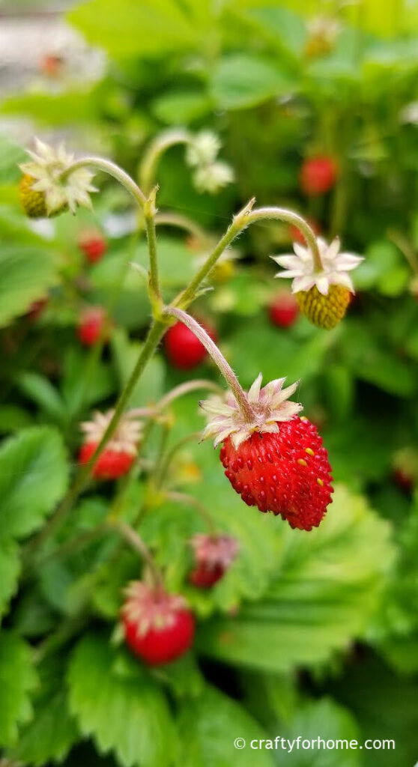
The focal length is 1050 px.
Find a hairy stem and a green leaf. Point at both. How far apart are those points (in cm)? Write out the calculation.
Hairy stem: at (105, 437), depth ≈ 13.7 cm
Green leaf: at (311, 592), depth ≈ 18.6 cm
Gap across the image ≈ 4.4 cm
Depth gap = 18.6 - 13.7 = 4.9 cm
Total distance = √(gap across the image² + depth gap²) = √(4.4² + 4.9²) = 6.6 cm
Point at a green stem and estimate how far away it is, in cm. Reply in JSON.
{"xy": [216, 359], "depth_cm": 11.4}
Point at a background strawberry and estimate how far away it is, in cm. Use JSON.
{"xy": [186, 346], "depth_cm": 20.9}
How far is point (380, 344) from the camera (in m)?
0.234
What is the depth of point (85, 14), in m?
0.240
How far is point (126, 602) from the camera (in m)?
0.162
